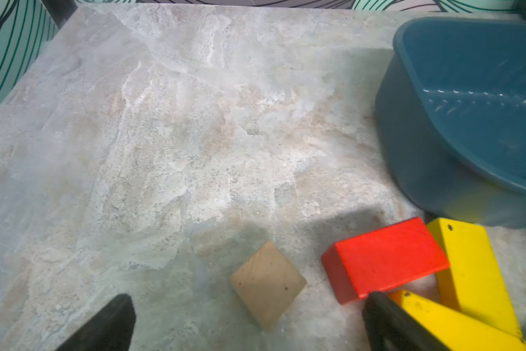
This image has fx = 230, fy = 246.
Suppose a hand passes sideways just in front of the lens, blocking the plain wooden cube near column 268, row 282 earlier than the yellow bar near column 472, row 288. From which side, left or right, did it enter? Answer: Left.
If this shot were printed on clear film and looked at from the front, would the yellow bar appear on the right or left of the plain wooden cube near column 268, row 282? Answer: Right.
